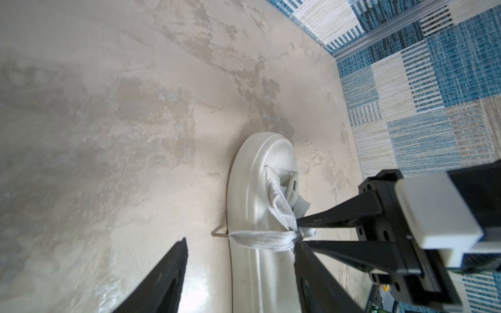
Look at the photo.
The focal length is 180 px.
### lateral offset of the sneaker located at (x=244, y=195) from the gripper fingers in centimeters? Use a full sentence.
To line the gripper up with the sneaker located at (x=244, y=195), it needs to move 0.6 cm to the right.

### How far to go forward till I'm level with the sneaker located at (x=244, y=195) in centimeters? Use a full sentence.
Along the gripper's pointing direction, the sneaker located at (x=244, y=195) lies ahead of the fingertips by 9.1 cm.

